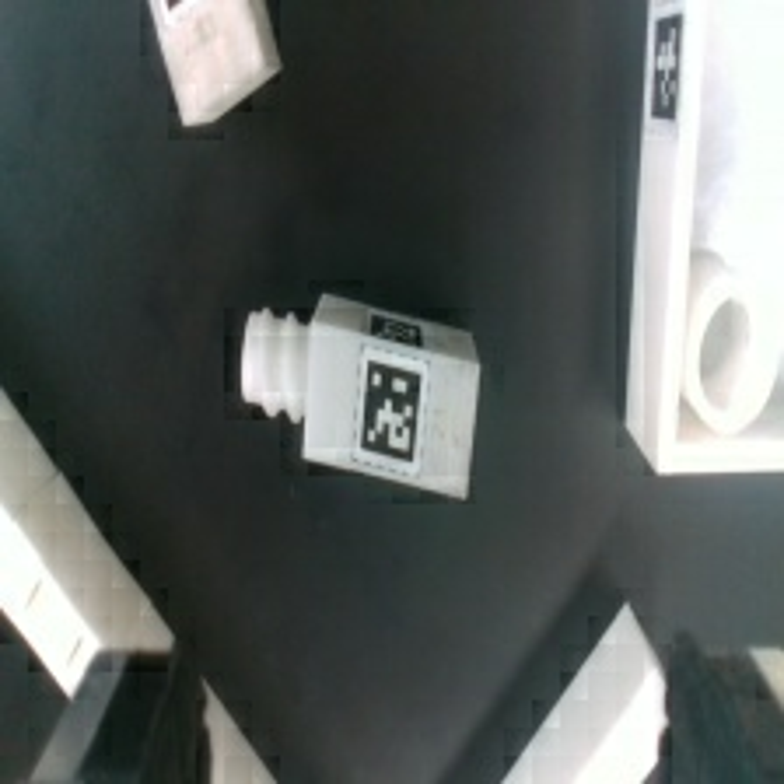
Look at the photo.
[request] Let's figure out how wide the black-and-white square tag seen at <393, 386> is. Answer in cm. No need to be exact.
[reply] 2 cm
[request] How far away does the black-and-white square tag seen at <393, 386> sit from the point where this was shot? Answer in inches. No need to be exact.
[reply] 8 in
